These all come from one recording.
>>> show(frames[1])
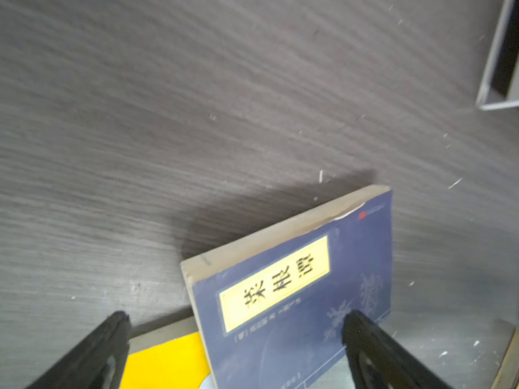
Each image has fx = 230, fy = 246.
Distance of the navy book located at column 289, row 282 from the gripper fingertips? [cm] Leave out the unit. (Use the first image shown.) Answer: 8.1
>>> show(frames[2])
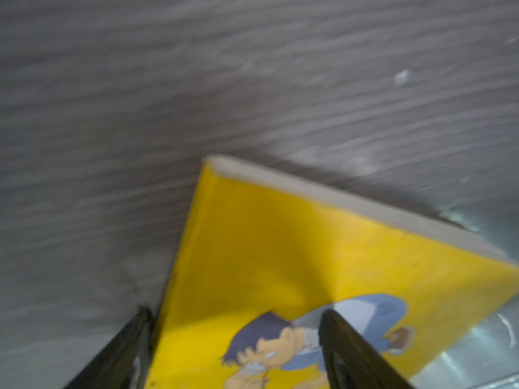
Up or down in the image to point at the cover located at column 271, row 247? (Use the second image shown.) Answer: up
